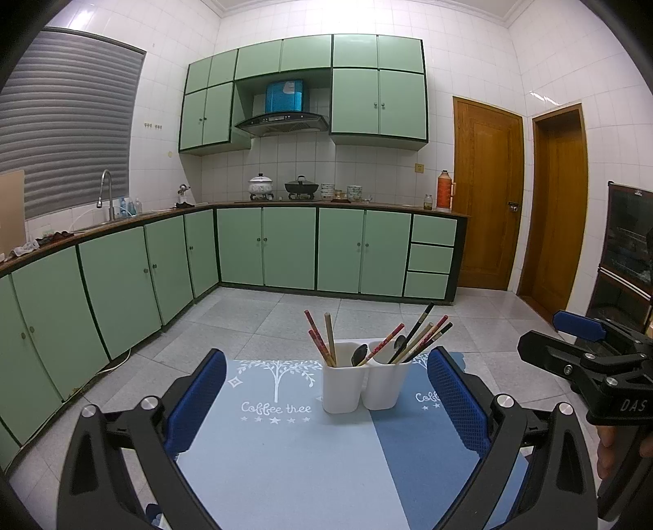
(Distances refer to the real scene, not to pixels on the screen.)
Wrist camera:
- dist the point at 392,190 to the point at 245,169?
- 153.2 cm
- Give the pixel coordinates of a blue mat.
- 286,469
- Quick one: depth of the point at 436,471?
- 27.6 cm
- Can you see a white two-cup holder?
- Yep
